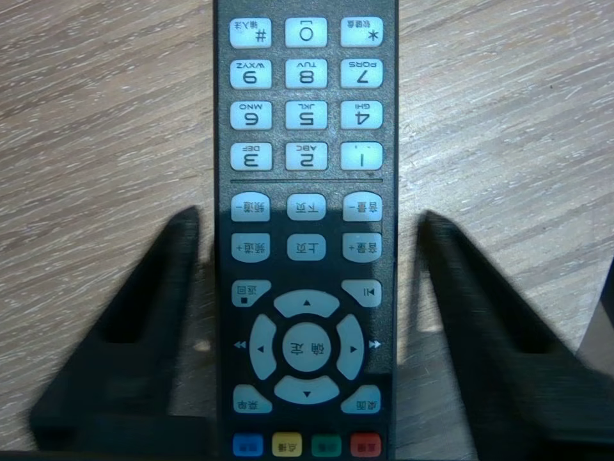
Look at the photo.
> For this photo, is the slim black plastic remote control at (306, 115) or the round wooden counter at (27, 223) closer to the camera?
the slim black plastic remote control
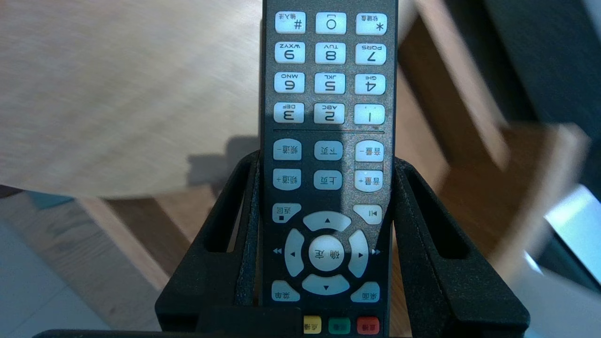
> For this photo, is point (365, 174) or point (141, 85) closer to the camera?
point (365, 174)
